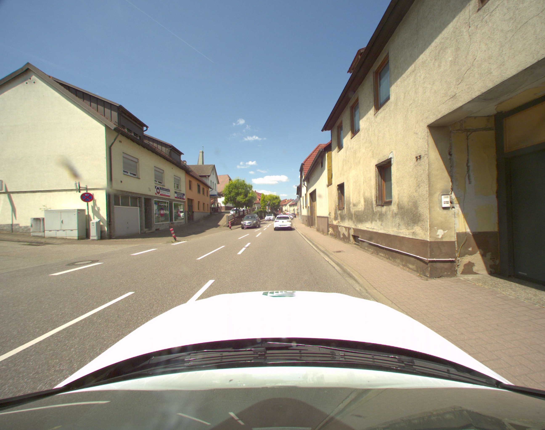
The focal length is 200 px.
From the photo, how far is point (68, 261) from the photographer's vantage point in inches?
295

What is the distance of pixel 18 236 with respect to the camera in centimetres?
1203

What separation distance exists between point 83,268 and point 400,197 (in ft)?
31.2

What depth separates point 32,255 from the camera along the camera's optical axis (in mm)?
8353

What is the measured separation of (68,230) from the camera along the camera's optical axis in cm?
1196

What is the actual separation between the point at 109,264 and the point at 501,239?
1067cm

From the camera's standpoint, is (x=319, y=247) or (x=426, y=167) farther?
(x=319, y=247)

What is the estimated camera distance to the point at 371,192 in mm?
6510

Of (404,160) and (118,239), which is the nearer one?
(404,160)

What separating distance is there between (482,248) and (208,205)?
39.0 metres

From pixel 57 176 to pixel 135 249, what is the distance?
26.7ft

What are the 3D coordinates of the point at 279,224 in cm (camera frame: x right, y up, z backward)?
(27, -100, -1835)

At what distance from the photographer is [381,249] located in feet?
19.5

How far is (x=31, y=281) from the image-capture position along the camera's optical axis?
17.4 ft

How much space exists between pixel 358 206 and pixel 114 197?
50.2 feet

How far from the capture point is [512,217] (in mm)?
3873

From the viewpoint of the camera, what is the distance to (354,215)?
7.96m

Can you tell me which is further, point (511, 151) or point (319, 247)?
point (319, 247)

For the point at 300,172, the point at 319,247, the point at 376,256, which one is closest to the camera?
the point at 376,256

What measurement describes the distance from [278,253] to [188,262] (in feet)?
10.5

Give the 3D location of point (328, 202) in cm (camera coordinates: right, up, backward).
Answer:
(312, 64, -1223)

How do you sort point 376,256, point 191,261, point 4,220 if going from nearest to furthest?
point 376,256 → point 191,261 → point 4,220

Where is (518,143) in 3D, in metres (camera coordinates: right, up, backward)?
(4.34, 1.25, -3.65)
